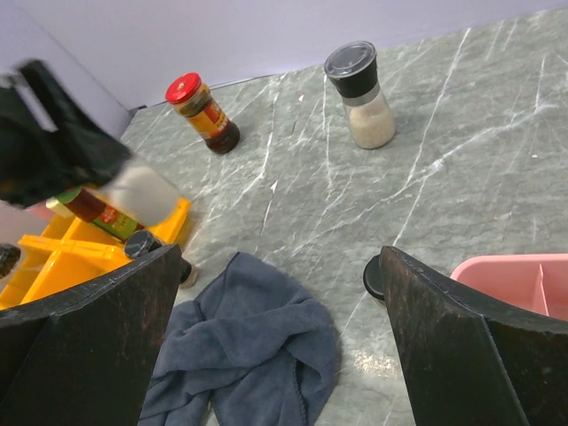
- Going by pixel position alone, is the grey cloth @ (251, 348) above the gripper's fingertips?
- No
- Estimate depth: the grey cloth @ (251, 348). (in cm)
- Around 37.5 centimetres
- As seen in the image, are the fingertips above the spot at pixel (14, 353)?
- Yes
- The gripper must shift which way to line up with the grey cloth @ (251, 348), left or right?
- Left
